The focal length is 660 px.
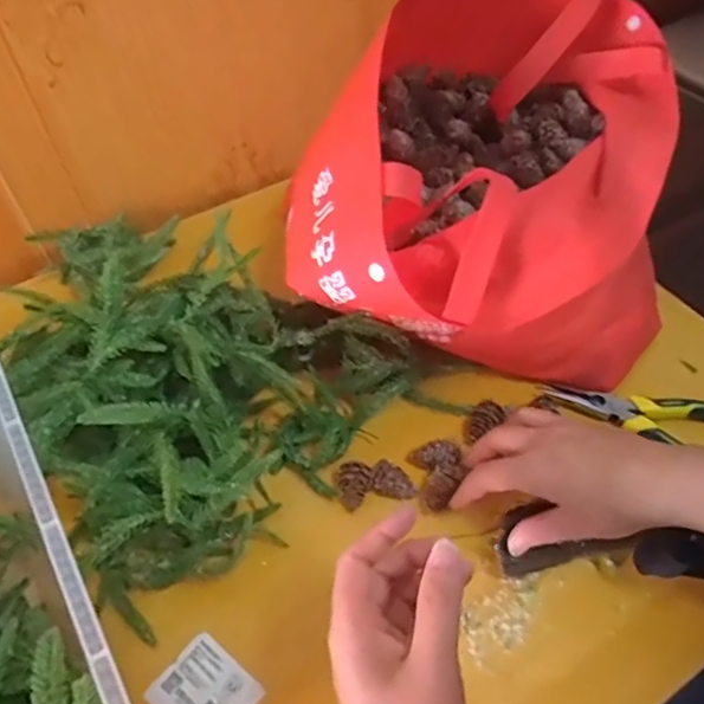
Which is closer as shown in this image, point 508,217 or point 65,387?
point 508,217

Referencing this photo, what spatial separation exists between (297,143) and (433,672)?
0.58m

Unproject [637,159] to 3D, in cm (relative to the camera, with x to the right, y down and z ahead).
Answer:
(21.3, -14.4, 47.9)

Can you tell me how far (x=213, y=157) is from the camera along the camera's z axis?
2.259 ft

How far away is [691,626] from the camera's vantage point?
0.42 m

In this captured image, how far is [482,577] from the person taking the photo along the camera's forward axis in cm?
44.8

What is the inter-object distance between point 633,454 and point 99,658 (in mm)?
292

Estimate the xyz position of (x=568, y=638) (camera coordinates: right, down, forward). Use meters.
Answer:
(0.137, 0.181, 0.421)

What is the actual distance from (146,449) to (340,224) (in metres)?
0.20

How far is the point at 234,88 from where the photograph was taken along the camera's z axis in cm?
64.9

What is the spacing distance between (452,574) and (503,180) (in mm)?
244

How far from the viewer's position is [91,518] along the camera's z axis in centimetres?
45.3

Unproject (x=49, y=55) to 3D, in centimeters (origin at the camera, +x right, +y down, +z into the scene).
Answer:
(-25.4, -25.1, 55.8)

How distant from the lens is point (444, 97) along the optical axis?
60.6 centimetres

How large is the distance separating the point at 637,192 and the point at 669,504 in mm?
226

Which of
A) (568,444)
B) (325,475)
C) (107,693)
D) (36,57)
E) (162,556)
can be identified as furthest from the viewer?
(36,57)

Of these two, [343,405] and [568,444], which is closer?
[568,444]

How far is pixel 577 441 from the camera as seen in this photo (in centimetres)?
39.5

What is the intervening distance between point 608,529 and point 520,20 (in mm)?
428

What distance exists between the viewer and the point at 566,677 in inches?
16.04

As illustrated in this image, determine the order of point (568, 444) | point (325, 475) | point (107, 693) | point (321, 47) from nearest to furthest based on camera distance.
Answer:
point (107, 693) < point (568, 444) < point (325, 475) < point (321, 47)

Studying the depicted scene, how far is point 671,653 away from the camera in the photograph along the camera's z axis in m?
0.41

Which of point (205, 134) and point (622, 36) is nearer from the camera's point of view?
point (622, 36)
